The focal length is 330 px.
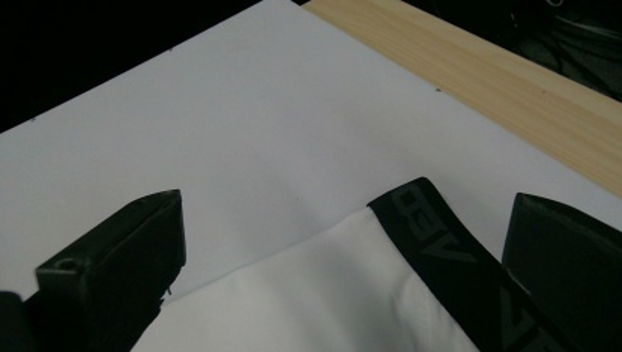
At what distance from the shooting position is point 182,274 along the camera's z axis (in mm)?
175

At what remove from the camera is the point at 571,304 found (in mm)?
70

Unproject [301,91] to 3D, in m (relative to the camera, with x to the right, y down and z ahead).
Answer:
(-0.007, -0.064, 0.248)

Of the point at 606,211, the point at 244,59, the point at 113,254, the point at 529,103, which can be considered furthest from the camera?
the point at 244,59

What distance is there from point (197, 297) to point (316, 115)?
138mm

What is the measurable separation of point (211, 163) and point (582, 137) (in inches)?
9.91

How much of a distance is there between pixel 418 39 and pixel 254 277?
255 mm

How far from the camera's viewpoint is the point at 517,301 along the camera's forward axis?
14.5 cm

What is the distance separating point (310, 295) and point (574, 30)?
158.7cm

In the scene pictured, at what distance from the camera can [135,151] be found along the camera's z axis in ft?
0.763

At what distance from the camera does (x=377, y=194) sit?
18.9cm

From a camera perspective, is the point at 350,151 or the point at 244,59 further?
the point at 244,59

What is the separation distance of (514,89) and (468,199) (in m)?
0.129

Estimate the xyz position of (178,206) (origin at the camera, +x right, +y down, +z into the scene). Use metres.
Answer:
(-0.033, 0.008, 0.081)

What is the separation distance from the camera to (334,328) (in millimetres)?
150

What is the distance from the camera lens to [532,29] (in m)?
1.197

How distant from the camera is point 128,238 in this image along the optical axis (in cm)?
6.3

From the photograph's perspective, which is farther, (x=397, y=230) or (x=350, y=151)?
(x=350, y=151)

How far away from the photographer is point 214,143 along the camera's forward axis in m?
0.228

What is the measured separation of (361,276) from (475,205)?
0.075m

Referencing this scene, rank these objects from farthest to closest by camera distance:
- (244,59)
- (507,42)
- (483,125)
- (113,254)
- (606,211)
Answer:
(507,42) → (244,59) → (483,125) → (606,211) → (113,254)

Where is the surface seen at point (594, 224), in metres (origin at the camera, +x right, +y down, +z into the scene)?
(0.060, 0.010, 0.068)

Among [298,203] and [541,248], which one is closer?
[541,248]
